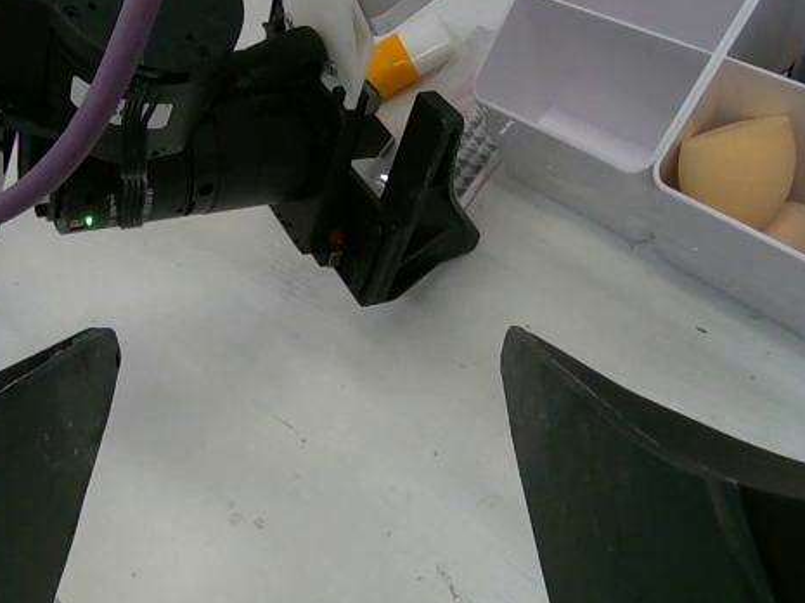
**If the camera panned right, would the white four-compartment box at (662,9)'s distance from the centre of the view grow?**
No.

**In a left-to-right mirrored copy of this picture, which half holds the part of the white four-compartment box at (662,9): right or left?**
Left.

